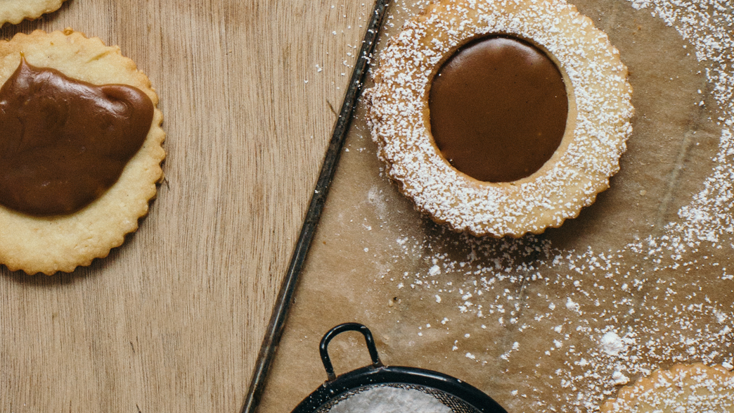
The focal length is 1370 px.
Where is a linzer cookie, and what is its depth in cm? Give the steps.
Position in the image: (500, 110)
Edges: (365, 102), (632, 117)
Apparent span = √((632 − 365)² + (117 − 102)²) = 267 px
Real span ≈ 7.6 cm
Distance from the camera = focal length × real span / apparent span = 1370 × 7.6 / 267 = 39.0 cm
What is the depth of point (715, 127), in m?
0.401
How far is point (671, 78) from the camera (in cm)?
40.2
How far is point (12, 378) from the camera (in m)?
0.409
